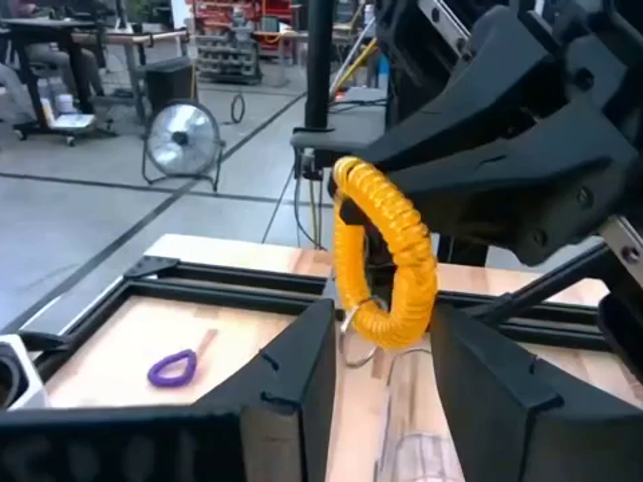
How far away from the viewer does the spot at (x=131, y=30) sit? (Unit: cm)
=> 429.2 cm.
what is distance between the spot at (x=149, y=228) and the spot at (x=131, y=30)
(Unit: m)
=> 2.638 m.
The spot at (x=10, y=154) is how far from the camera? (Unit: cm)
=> 378.4 cm.
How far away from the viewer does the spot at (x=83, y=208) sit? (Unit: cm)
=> 295.5 cm.
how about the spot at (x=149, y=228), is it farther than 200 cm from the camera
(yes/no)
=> Yes.
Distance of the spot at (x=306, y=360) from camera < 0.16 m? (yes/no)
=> Yes.
